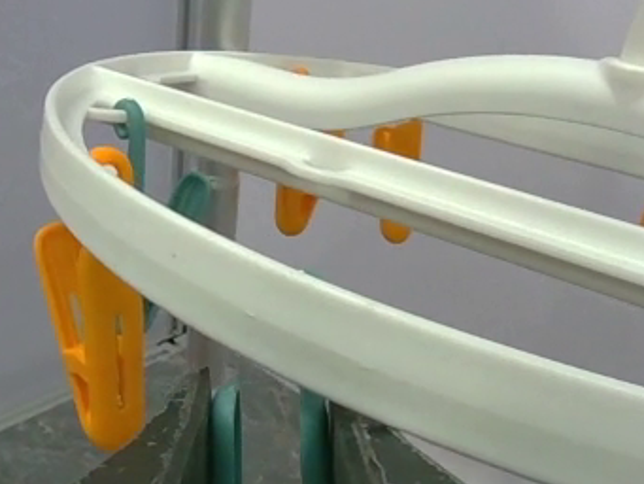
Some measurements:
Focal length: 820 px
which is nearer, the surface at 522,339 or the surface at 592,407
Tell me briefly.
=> Closer: the surface at 592,407
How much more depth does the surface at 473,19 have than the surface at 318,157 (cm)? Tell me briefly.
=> 45.9 cm more distance.
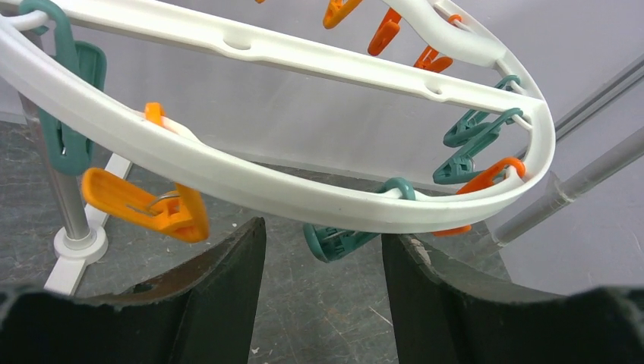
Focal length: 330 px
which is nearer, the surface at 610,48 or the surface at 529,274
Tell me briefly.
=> Closer: the surface at 610,48
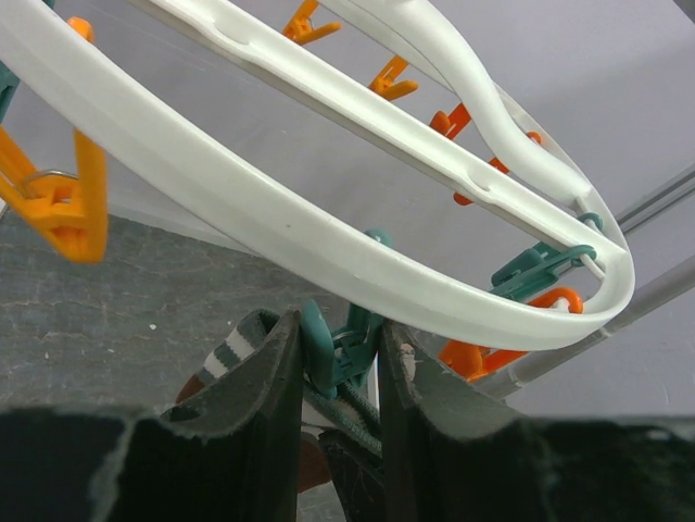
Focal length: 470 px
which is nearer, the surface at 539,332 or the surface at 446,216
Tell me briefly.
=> Closer: the surface at 539,332
